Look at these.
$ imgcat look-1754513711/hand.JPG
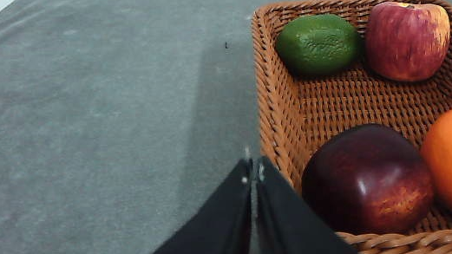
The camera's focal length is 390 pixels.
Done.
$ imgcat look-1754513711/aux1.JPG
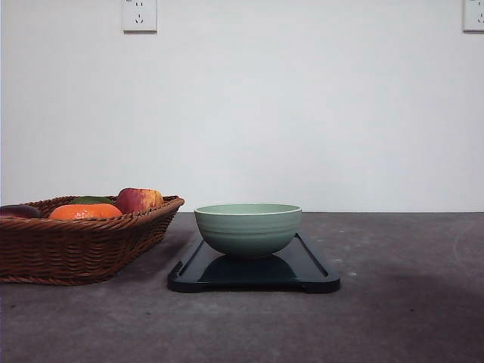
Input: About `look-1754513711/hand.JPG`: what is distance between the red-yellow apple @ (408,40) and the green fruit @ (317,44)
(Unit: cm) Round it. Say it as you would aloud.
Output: eight centimetres
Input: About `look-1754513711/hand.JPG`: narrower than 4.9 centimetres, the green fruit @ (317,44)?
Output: nope
